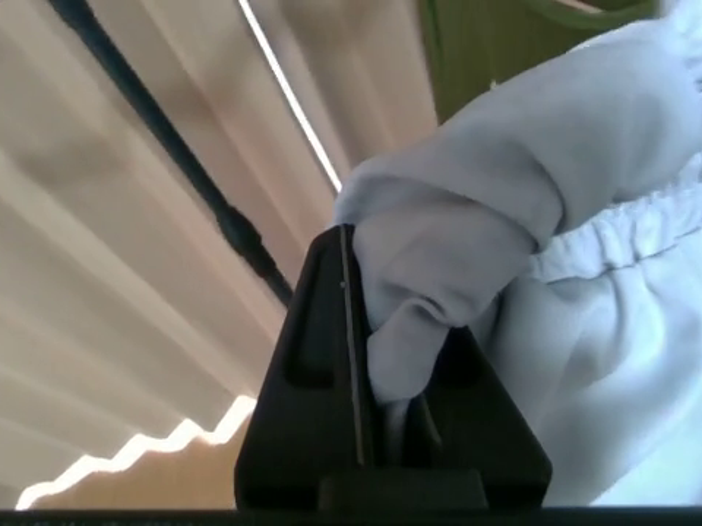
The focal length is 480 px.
(1) How far do you reckon point (176, 485) is from point (135, 195)? Give it in millimeters. Number only.
Solution: 884
(2) Point (155, 56) or point (135, 195), which one's closer?
Solution: point (155, 56)
(3) Quick one: how much further out is point (176, 485) than point (0, 162)? Give it in millimeters. Number only.
Solution: 615
